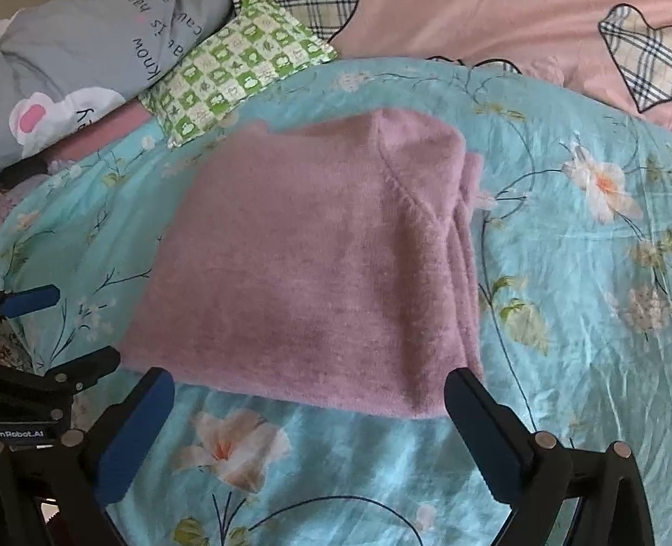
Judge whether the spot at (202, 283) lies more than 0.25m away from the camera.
No

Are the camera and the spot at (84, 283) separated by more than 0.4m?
No

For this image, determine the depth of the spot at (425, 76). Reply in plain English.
It's roughly 0.389m from the lens.

